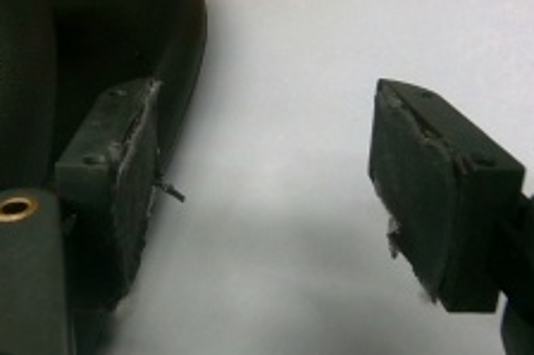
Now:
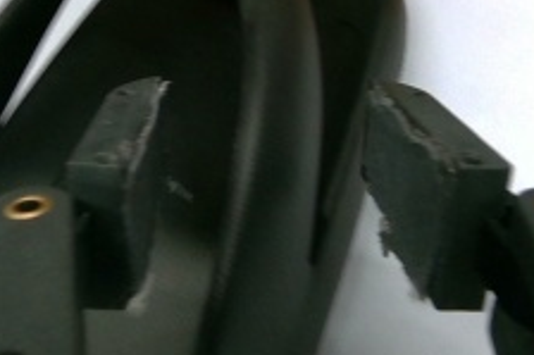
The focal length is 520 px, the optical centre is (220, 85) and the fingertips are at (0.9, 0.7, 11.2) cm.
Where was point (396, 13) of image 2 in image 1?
[192, 39]
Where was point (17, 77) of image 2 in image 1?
out of view
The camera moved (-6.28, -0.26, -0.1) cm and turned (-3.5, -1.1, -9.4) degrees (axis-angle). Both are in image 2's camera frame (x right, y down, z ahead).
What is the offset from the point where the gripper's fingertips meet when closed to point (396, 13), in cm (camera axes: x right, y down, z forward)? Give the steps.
Match in image 1: (192, 39)
Lens distortion: small
Without the rotation = (192, 39) rotated by (3.5, 1.1, 9.4) degrees = (212, 4)
Shift in x = 212 - 396 = -184 px
Pixels from centre = 212 - 220 = -8 px
Depth = (focal length * move right - pixels from centre * move ahead) / shift = (520 * (-6.28) - (-8) * (-0.1)) / (-184) = (-3265.6 - 0.8) / (-184) = -3266.4 / (-184) = 17.8 cm
Right of the camera = (x - centre x) * depth / focal length = (396 - 220) * 17.8 / 520 = 6.0 cm
Down from the camera = (y - centre y) * depth / focal length = (13 - 85) * 17.8 / 520 = -2.5 cm
Offset = (right, down, depth) - fingertips = (6.0, -2.5, 17.8) - (0.9, 0.7, 11.2) = (5.1, -3.2, 6.6) cm
Between the fingers? no
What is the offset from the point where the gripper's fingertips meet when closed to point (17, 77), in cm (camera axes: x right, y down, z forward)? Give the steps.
Match in image 1: out of view, so can't triangulate
Depth by eye ≈ 15.4 cm
Right of the camera = (x - centre x) * depth / focal length = (17 - 220) * 15.4 / 520 = -6.0 cm
Down from the camera = (y - centre y) * depth / focal length = (77 - 85) * 15.4 / 520 = -0.2 cm
Offset = (right, down, depth) - fingertips = (-6.0, -0.2, 15.4) - (0.9, 0.7, 11.2) = (-6.9, -0.9, 4.2) cm
Between the fingers? no
